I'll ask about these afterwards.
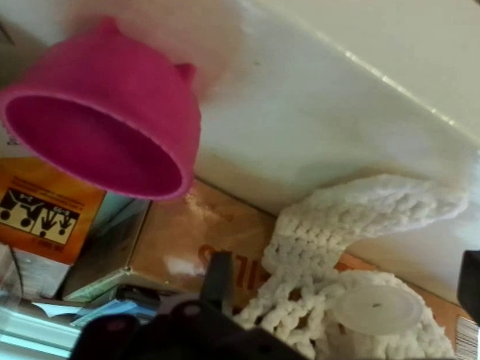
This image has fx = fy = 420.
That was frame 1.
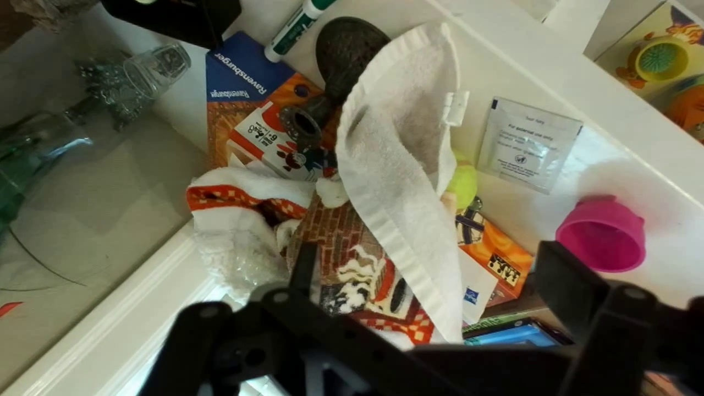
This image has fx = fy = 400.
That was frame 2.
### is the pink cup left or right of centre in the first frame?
Left.

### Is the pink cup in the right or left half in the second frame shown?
Right.

